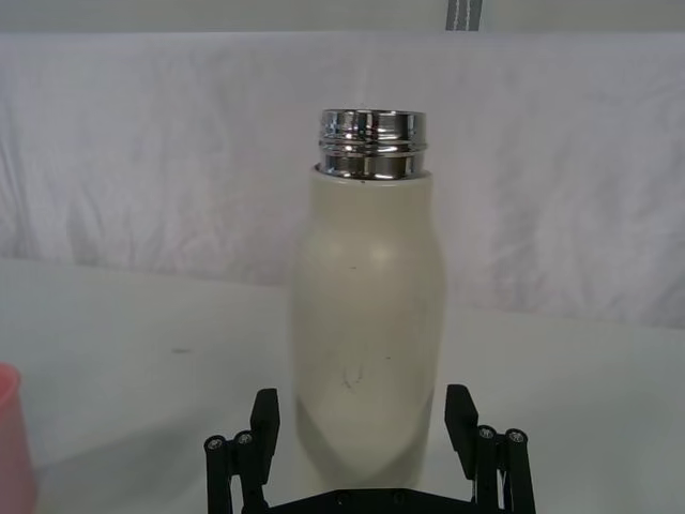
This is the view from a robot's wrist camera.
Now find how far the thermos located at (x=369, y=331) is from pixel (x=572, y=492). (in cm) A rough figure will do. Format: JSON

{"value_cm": 22}

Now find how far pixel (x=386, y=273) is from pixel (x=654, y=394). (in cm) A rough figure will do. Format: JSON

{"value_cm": 34}

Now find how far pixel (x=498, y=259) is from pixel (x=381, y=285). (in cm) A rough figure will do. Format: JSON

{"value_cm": 44}

